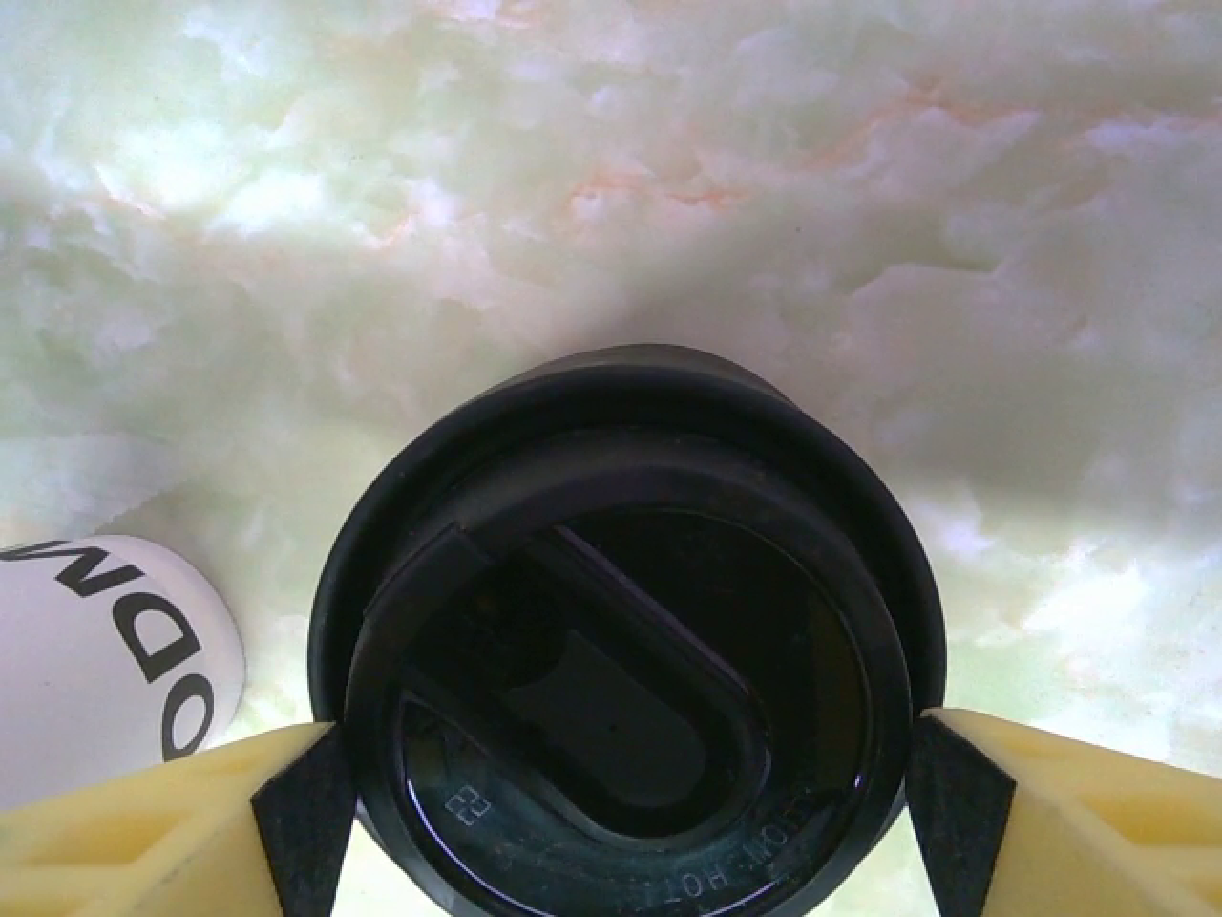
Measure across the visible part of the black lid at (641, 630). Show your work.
True size: about 8.5 cm
Opposite edges: (312, 630), (942, 630)
Size in pixels = 942 - 312 = 630 px
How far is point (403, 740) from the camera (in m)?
0.092
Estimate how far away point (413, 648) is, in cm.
8.7
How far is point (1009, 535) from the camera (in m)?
0.150
